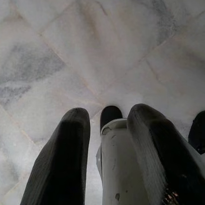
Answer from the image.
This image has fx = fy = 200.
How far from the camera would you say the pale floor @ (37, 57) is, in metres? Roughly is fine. 0.64 m
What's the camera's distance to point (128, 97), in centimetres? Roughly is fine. 64 cm
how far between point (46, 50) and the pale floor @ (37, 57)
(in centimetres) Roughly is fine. 4 cm
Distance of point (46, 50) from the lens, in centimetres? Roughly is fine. 64 cm
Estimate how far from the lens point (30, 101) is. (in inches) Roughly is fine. 25 in
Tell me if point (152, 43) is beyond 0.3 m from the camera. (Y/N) Y
